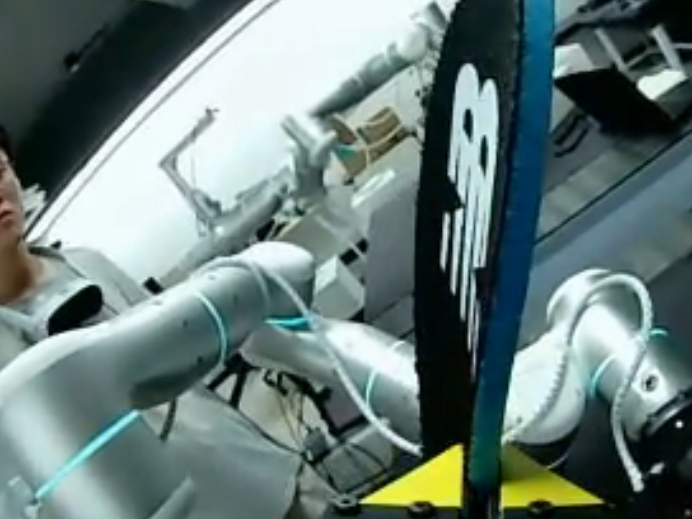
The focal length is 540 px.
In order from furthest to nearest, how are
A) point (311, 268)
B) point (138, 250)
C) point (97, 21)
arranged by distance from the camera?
1. point (138, 250)
2. point (97, 21)
3. point (311, 268)

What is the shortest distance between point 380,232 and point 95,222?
4.04 metres

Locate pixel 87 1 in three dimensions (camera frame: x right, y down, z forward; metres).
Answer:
(-2.373, -2.125, 3.865)

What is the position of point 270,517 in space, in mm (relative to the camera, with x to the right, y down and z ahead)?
(-172, 501, 969)

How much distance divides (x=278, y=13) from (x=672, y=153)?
13.448 feet

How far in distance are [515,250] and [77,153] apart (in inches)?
225.28

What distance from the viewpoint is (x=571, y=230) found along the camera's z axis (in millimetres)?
1204

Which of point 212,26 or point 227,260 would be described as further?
point 212,26

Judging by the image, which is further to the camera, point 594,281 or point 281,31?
point 281,31

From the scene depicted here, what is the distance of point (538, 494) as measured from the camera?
8.4 centimetres

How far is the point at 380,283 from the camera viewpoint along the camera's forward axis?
175.1 centimetres

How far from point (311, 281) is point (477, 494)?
0.64 metres

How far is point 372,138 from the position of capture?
4.48m

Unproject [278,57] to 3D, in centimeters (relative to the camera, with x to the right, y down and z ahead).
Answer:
(-66.9, -177.3, 453.6)

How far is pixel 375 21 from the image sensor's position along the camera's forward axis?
14.205 ft

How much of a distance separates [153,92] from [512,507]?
5.17m

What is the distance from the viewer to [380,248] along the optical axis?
2.09 metres

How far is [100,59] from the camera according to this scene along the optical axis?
15.277 feet

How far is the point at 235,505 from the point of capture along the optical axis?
3.085ft

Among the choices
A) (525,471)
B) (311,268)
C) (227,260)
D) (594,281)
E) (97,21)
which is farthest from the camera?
(97,21)

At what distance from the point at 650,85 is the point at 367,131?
312.9 centimetres

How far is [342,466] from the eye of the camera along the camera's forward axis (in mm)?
2038

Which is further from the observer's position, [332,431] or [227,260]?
[332,431]
